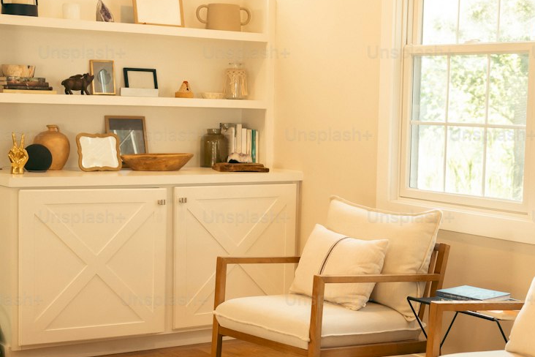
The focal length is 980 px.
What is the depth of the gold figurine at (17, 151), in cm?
491.8
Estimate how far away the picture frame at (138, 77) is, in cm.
562.1
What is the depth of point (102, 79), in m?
5.445
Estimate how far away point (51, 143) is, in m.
5.215
